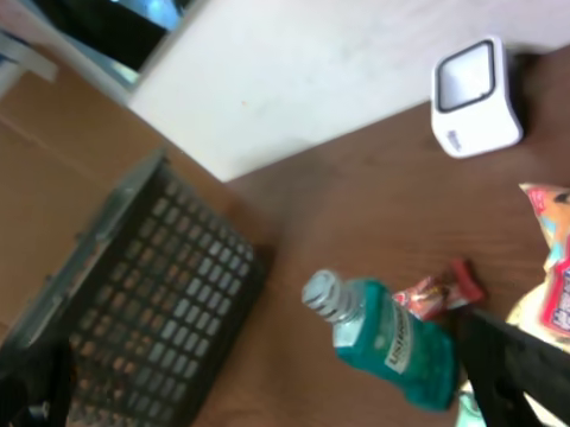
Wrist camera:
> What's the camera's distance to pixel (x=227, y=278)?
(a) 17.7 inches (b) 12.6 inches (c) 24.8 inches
(c)
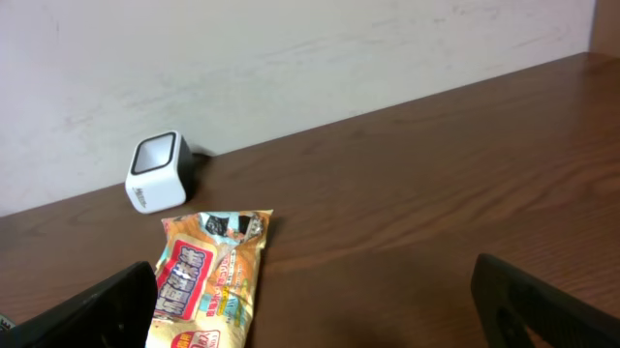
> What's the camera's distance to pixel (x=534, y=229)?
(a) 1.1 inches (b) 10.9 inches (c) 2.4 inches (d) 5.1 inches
(b)
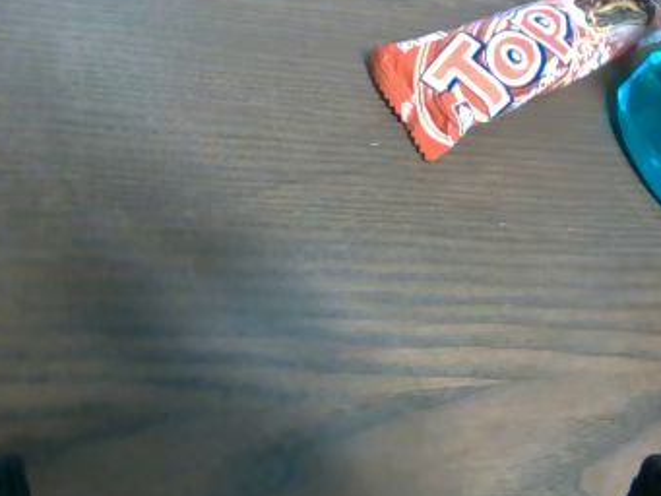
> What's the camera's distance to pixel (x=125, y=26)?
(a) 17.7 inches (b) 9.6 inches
(b)
